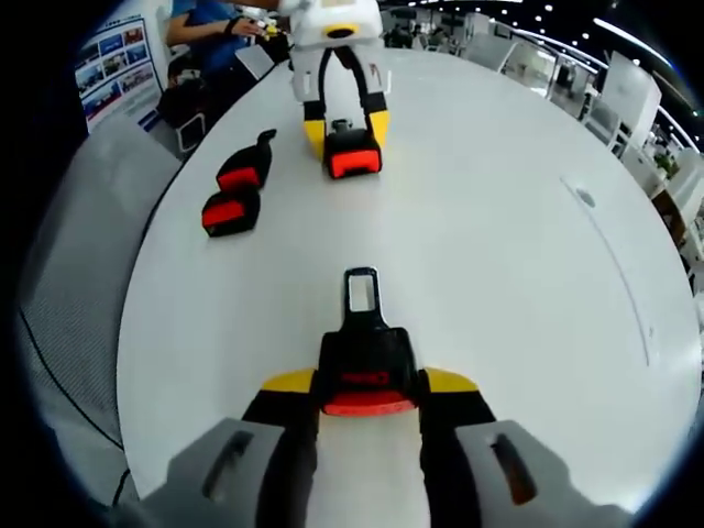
[INFO] sensor-to-point (190,146) distance: 129.9 cm
[INFO] point (344,218) to point (282,163) straight line: 12.3 cm
[INFO] camera depth of point (366,84): 17.7 cm
